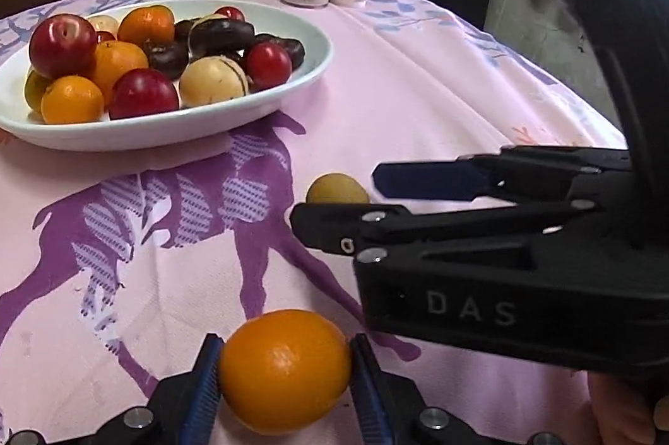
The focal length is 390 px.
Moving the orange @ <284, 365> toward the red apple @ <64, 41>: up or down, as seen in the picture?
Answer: up
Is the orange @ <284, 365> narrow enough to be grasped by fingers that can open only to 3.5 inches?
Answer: yes
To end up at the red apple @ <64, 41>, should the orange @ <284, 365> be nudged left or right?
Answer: left
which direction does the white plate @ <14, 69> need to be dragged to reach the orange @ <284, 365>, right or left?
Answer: right
